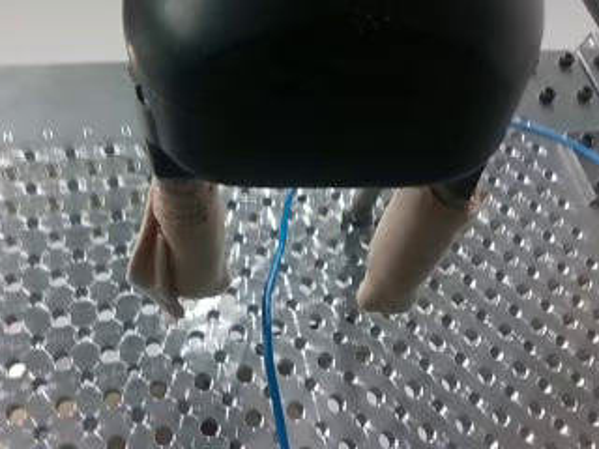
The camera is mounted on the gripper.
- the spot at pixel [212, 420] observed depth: 251 mm
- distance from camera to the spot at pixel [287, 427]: 256 mm
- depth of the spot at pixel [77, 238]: 277 mm
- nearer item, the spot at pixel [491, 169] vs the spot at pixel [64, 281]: the spot at pixel [64, 281]
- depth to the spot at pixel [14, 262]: 264 mm
